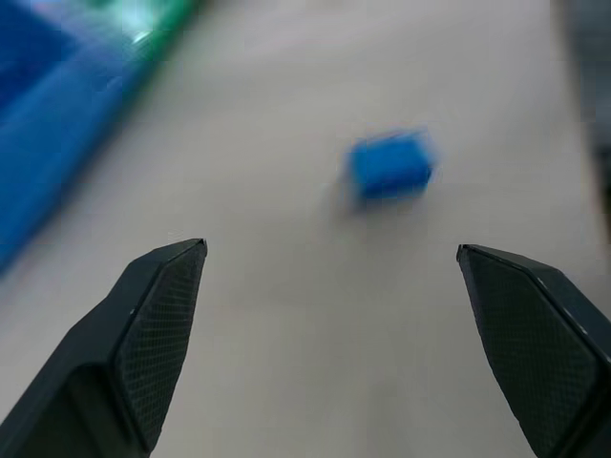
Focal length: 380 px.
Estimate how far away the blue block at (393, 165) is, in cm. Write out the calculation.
Real size ~ 3.3 cm
Endpoints: (352, 174), (431, 158)
Size in pixels = sqrt((431 - 352)**2 + (174 - 158)**2) = 81 px
Distance = focal length * real size / size in pixels = 380 * 3.3 / 81 = 15.5 cm
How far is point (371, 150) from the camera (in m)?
0.161
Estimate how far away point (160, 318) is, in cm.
6.9
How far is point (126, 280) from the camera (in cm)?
6.9
